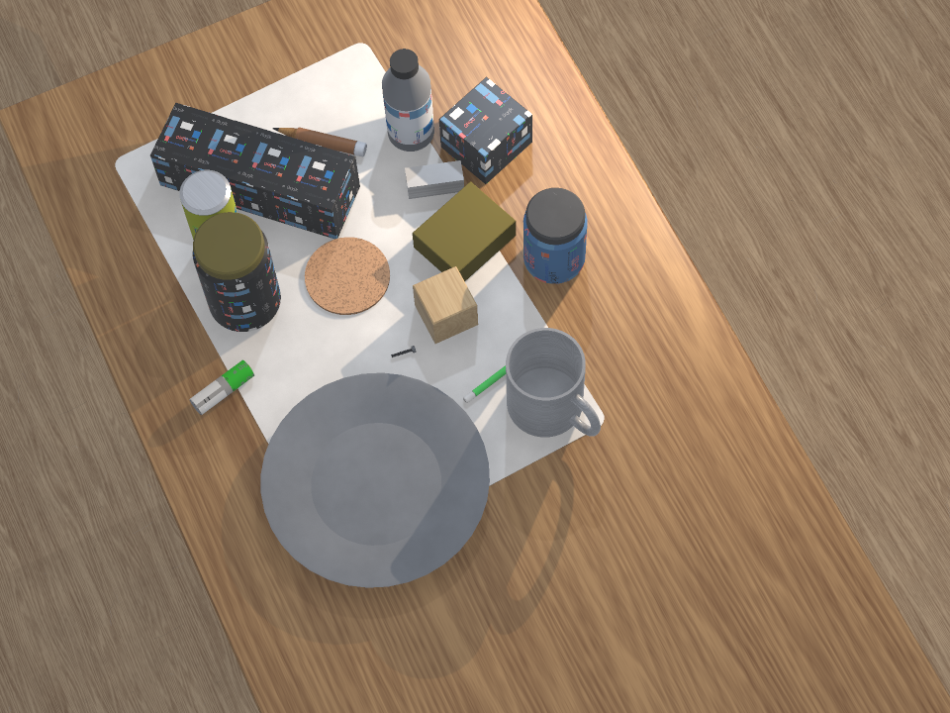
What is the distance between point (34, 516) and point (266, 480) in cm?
99.6

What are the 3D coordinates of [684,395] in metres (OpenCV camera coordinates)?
(0.219, 0.041, 2.077)

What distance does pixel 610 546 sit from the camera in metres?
2.01

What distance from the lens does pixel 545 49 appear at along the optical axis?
2.26m

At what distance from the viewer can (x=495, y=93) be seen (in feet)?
7.10

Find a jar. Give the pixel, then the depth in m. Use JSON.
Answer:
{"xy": [554, 236], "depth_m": 2.042}

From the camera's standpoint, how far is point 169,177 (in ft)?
7.11

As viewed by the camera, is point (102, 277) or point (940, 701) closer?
point (940, 701)

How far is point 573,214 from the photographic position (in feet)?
6.73

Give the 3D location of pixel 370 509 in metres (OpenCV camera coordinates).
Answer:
(-0.107, 0.156, 2.028)

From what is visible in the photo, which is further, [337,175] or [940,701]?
[337,175]

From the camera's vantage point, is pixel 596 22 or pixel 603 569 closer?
pixel 603 569

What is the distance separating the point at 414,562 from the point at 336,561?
0.255 ft

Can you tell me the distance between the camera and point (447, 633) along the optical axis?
1.98 metres

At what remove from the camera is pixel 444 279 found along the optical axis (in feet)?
6.83

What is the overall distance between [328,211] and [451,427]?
0.879ft

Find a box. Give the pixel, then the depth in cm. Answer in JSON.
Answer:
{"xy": [464, 232], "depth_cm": 212.3}

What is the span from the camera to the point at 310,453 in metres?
2.05

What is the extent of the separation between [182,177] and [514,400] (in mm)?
453
